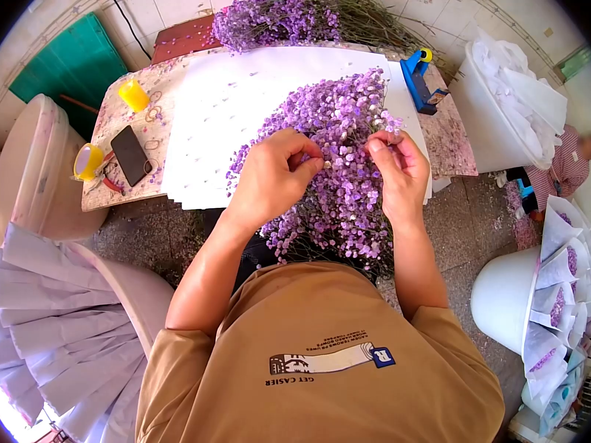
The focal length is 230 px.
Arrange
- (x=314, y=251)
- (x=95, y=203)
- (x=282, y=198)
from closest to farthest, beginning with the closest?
(x=282, y=198) < (x=314, y=251) < (x=95, y=203)

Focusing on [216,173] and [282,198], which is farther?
[216,173]

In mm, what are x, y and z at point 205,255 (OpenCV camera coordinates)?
(-108, 40, 257)

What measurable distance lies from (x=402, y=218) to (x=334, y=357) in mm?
189

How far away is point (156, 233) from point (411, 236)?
1.186 metres

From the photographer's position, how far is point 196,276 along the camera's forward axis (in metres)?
0.265

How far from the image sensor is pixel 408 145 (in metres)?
0.243

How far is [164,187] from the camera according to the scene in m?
0.462

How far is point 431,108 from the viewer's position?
522 millimetres

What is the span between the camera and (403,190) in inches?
9.75

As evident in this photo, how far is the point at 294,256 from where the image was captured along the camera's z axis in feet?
1.283

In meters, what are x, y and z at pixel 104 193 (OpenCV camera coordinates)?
(-0.522, -0.083, 0.455)

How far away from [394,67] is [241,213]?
2.264ft

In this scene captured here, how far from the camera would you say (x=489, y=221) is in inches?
51.43

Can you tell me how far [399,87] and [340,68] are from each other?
188 mm

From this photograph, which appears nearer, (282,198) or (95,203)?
(282,198)

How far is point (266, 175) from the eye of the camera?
9.07 inches

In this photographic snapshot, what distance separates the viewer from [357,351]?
0.220 m

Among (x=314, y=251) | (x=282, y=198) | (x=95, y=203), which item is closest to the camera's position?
(x=282, y=198)

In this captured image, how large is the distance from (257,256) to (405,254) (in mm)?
258

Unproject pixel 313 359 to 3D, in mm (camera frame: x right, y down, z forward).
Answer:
(20, 153, 218)

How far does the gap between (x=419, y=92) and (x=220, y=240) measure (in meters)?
0.666

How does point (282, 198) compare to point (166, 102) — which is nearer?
point (282, 198)
